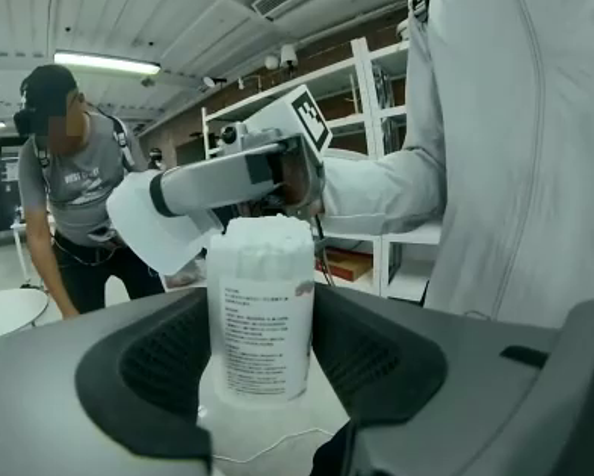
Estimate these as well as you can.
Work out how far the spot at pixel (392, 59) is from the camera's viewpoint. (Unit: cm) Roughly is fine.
Roughly 139cm from the viewpoint.

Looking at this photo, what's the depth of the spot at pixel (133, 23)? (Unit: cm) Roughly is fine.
Estimated at 138cm.

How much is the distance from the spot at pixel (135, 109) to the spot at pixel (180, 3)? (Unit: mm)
~3673mm

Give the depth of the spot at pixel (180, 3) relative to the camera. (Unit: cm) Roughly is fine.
It's roughly 134cm from the lens.

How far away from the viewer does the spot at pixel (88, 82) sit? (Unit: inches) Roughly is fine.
Around 88in.

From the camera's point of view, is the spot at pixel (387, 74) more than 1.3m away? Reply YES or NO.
YES

